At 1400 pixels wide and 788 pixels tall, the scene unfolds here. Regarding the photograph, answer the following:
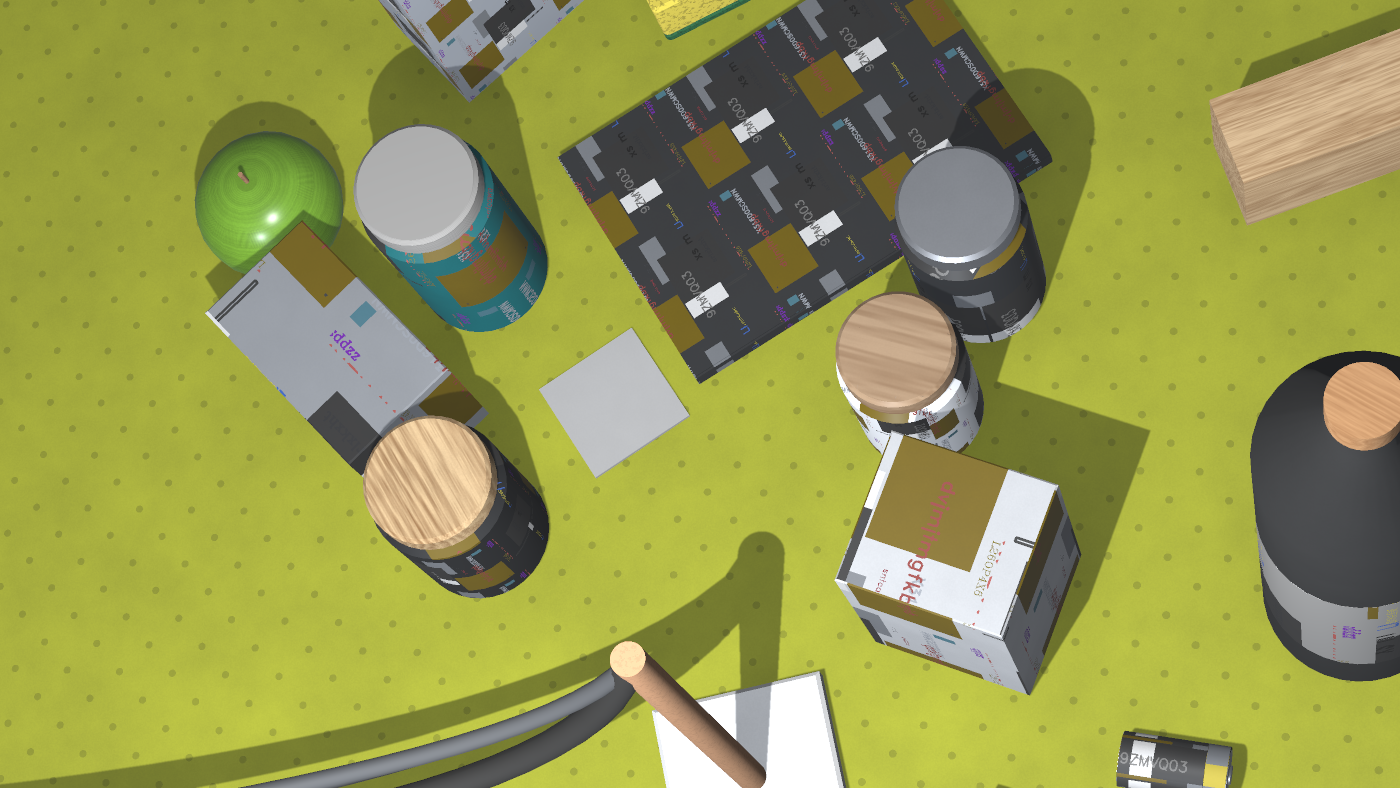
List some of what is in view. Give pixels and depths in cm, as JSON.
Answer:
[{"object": "jar", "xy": [450, 227], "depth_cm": 143.3}, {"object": "bottle", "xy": [1332, 514], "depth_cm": 118.9}]

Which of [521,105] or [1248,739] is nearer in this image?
[1248,739]

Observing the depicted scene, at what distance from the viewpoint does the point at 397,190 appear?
4.734 feet

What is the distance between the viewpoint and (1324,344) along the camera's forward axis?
147.1 cm

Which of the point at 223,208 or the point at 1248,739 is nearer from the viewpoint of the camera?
the point at 1248,739

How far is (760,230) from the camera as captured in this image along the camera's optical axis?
5.031 feet

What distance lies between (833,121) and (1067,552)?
264 mm

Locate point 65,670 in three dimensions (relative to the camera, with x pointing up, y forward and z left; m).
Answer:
(-0.140, 1.549, 0.321)

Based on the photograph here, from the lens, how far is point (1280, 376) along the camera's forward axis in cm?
147.1

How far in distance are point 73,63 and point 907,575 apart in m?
0.586

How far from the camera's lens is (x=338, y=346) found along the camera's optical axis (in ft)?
4.877

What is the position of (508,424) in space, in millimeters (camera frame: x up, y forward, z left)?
(-15, 1541, 96)

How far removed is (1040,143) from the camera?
151.8 centimetres

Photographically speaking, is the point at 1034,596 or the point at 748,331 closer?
the point at 1034,596

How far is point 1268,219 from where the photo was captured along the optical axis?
149.4cm

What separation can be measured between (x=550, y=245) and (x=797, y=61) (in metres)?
0.157

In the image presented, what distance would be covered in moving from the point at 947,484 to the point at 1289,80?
27.2 cm

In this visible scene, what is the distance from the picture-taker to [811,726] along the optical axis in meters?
1.451
